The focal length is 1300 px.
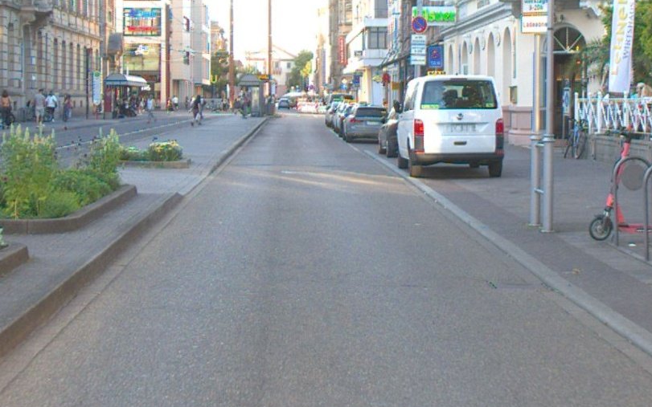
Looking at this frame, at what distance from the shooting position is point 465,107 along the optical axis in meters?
25.4

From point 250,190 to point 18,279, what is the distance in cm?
1161

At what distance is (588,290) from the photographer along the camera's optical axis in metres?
10.7

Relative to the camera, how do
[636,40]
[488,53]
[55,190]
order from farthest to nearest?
[488,53]
[636,40]
[55,190]

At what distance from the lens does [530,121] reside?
41.7 meters

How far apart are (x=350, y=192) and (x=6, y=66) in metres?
54.6

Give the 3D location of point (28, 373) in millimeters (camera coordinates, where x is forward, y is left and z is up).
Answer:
(7168, 1624, -882)

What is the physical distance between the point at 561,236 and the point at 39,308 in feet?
24.7

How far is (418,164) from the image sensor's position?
26025 mm

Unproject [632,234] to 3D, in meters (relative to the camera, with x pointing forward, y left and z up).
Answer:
(14.64, -3.44, -0.32)

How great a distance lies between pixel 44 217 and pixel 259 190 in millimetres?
8005

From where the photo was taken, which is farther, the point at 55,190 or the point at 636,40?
the point at 636,40

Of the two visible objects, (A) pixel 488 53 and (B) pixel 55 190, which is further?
(A) pixel 488 53

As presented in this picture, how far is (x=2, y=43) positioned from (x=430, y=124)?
5071 centimetres

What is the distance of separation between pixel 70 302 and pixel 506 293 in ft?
11.4

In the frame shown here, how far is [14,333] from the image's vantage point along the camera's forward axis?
777 cm

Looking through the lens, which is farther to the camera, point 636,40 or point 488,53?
point 488,53

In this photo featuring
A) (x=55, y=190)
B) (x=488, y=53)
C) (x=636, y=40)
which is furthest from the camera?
(x=488, y=53)

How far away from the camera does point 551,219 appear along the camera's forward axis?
15640 mm

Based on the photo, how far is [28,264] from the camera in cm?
1039

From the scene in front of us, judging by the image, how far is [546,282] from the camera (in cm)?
1149

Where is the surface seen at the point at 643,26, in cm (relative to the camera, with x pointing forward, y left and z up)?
(3150, -775, 411)

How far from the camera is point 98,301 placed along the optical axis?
974 centimetres
